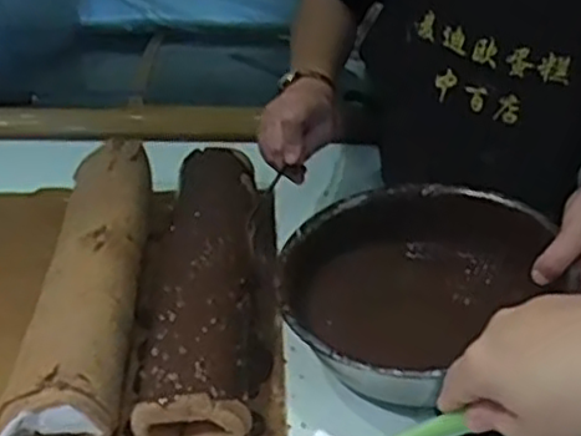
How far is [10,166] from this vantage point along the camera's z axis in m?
0.977

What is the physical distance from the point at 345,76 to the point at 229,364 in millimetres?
585

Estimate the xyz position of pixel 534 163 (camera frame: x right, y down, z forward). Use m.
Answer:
(0.228, -0.051, 0.756)

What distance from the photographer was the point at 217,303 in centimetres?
66.8

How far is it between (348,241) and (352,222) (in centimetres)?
2.2

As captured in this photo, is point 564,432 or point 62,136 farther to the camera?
point 62,136

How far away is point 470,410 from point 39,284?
44.7 centimetres

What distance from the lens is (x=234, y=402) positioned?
0.596 m

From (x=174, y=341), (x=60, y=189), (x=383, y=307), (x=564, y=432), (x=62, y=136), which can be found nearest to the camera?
(x=564, y=432)

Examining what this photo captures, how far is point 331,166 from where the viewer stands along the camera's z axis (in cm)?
98.1

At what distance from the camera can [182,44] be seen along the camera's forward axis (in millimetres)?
1336

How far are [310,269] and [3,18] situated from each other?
0.632m

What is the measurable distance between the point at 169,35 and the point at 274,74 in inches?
10.18

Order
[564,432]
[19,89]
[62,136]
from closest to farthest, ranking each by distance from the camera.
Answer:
1. [564,432]
2. [62,136]
3. [19,89]

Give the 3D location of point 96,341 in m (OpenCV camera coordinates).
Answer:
(-0.151, 0.096, 0.640)

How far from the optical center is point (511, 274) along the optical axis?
2.463 feet

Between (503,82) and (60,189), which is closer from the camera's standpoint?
(503,82)

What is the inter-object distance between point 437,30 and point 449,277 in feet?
0.762

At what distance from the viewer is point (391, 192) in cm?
76.6

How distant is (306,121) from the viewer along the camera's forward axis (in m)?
0.755

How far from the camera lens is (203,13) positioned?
1353mm

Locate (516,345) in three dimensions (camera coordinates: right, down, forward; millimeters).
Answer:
(101, 57, 361)
